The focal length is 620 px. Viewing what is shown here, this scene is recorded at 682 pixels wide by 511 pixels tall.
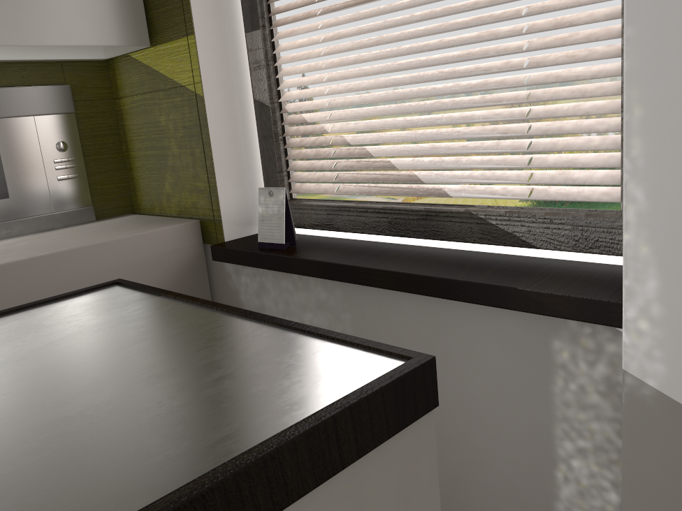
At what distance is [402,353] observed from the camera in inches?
24.3

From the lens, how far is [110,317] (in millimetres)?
857

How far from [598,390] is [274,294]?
0.95 metres

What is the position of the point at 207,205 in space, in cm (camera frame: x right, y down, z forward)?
(-42, -16, 195)

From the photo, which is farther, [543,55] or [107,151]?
[107,151]

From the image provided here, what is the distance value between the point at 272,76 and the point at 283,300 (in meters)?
0.67

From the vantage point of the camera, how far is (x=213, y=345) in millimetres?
707

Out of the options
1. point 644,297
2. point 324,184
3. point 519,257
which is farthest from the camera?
point 324,184

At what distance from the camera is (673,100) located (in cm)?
87

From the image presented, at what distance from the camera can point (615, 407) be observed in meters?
1.15

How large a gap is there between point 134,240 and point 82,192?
470mm

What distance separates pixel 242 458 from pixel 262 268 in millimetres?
1294

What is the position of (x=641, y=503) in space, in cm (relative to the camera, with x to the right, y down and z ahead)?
(50, 42, 104)

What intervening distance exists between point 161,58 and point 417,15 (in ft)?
2.87

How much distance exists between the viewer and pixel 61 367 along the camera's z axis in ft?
2.25

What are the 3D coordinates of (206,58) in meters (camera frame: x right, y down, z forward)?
(-0.40, -0.58, 1.83)

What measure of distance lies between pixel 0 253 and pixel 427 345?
1.20 metres

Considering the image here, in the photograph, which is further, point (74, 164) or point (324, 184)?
point (74, 164)

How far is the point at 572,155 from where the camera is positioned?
1312 millimetres

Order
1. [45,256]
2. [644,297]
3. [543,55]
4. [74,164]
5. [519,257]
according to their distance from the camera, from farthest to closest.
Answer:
[74,164], [45,256], [519,257], [543,55], [644,297]

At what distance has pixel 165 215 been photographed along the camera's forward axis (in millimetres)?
2149

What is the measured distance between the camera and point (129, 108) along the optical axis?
2152 mm

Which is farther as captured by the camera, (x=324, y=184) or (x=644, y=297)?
(x=324, y=184)
